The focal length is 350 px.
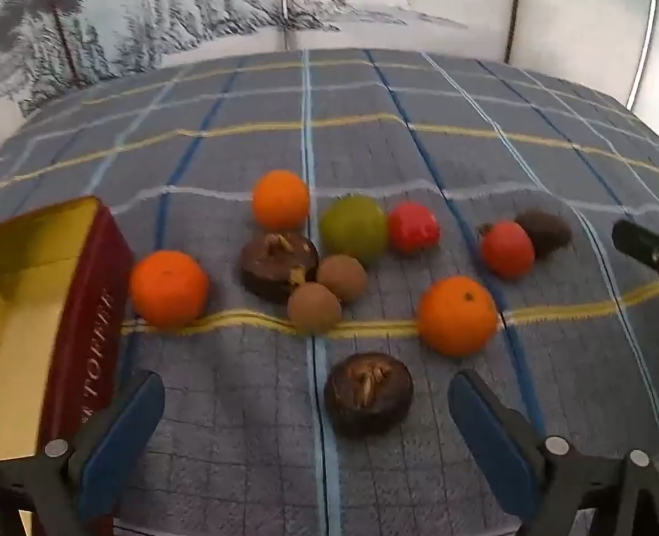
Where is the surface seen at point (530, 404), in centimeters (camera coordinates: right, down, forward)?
(9.9, 6.5, 13.9)

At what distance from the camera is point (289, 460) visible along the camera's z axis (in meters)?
0.13

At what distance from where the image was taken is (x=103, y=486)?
2.13 inches

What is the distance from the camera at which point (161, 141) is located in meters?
0.31

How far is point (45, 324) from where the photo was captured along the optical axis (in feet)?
0.54

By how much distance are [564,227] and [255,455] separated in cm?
22.0

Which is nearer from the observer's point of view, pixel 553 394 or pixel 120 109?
pixel 553 394

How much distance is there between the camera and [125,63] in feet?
1.86

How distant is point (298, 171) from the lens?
10.19 inches

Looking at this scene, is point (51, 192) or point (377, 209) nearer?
point (377, 209)

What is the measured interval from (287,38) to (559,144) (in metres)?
0.57

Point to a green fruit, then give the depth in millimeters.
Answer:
(353, 227), 180 millimeters

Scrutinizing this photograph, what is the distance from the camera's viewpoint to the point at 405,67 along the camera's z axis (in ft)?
1.48

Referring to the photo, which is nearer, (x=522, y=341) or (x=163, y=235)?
(x=522, y=341)

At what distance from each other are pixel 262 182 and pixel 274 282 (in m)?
0.07

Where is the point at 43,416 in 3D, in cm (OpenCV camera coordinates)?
(-10.4, 5.5, 8.6)

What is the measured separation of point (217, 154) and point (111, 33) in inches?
23.01

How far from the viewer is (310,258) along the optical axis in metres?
0.17
